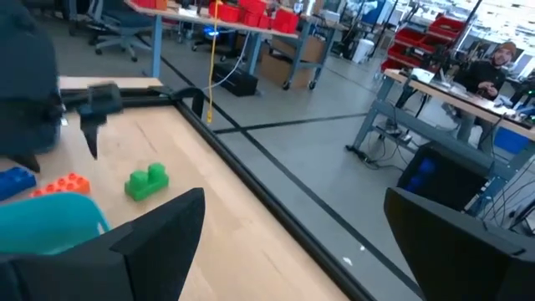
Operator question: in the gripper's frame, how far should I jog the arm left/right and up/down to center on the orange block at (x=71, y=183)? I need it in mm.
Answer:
298 left; 124 down
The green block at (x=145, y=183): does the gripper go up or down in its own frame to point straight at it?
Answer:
down
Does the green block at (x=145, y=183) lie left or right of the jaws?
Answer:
left
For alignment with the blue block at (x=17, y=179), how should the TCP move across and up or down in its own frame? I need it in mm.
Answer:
359 left; 110 down
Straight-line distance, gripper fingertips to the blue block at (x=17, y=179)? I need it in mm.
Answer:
445
